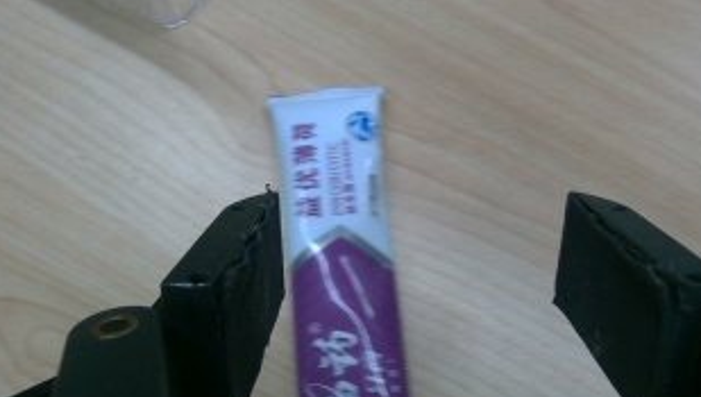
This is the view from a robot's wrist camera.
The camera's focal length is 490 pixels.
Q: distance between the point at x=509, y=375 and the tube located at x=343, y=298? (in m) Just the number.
0.064

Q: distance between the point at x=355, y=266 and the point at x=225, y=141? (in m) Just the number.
0.076

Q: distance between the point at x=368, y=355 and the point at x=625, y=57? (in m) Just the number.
0.169

